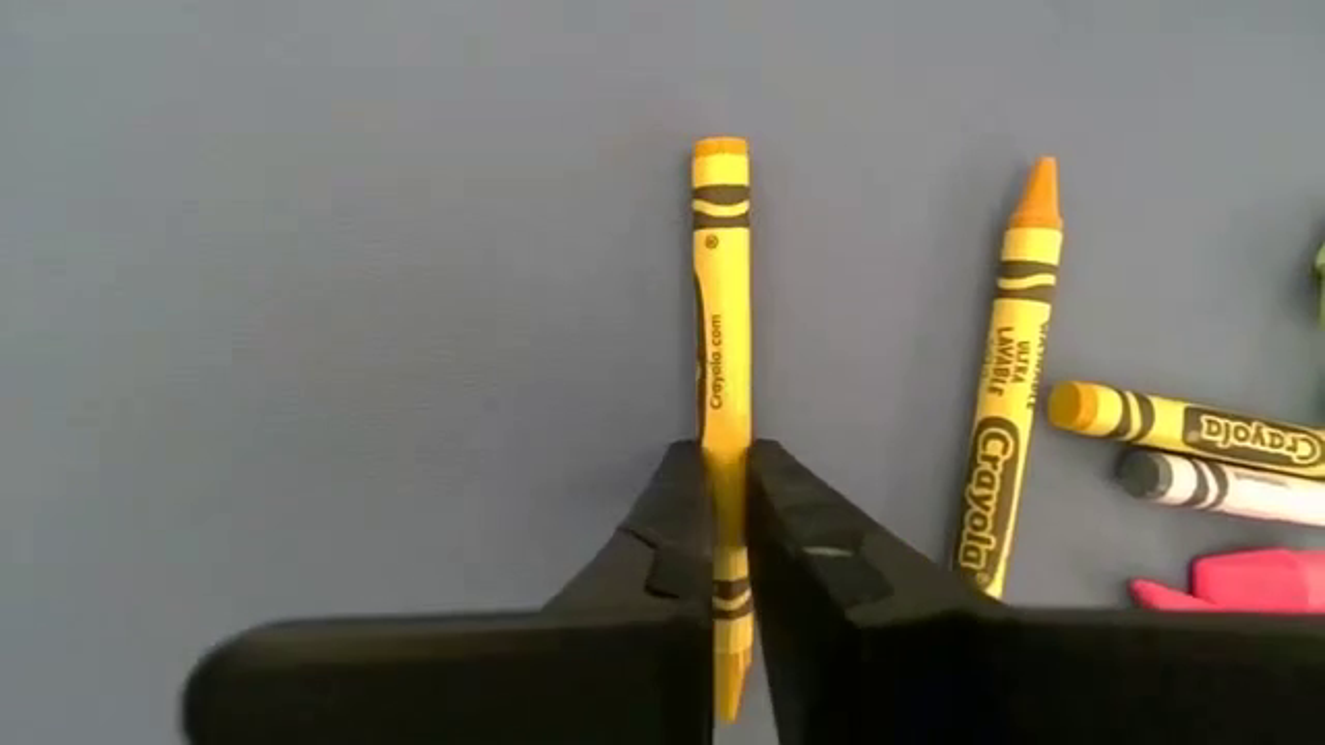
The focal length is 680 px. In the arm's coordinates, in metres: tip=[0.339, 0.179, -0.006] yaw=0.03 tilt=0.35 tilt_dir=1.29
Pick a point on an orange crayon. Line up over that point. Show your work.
Orange crayon: pixel (1011, 373)
Where the gripper would land: (729, 488)
Offset right in the picture: about 0.044 m
Offset up in the picture: about 0.019 m
Picture right, in the arm's axes = (cos(yaw), sin(yaw)) = (cos(0.03), sin(0.03)) = (1.000, 0.030)
Picture up, in the arm's axes = (-sin(yaw), cos(yaw)) = (-0.030, 1.000)
Move = offset right * picture right + offset up * picture up = 0.044 * (1.000, 0.030) + 0.019 * (-0.030, 1.000) = (0.043, 0.020) m
New position = tip + move = (0.339, 0.179) + (0.043, 0.020) = (0.382, 0.199) m
Length of the move = sqrt(0.043^2 + 0.020^2) = 0.047 m
Already lined up (within 0.02 m)? 0.047 >= 0.02, so no
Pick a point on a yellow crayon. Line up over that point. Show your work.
Yellow crayon: pixel (721, 290)
Where the gripper would land: (729, 488)
Offset right in the picture: about -0.003 m
Offset up in the picture: about 0.031 m
Picture right, in the arm's axes = (cos(yaw), sin(yaw)) = (cos(0.03), sin(0.03)) = (1.000, 0.030)
Picture up, in the arm's axes = (-sin(yaw), cos(yaw)) = (-0.030, 1.000)
Move = offset right * picture right + offset up * picture up = -0.003 * (1.000, 0.030) + 0.031 * (-0.030, 1.000) = (-0.004, 0.031) m
New position = tip + move = (0.339, 0.179) + (-0.004, 0.031) = (0.335, 0.210) m
Length of the move = sqrt((-0.004)^2 + 0.031^2) = 0.031 m
Already lined up (within 0.02 m)? 0.031 >= 0.02, so no
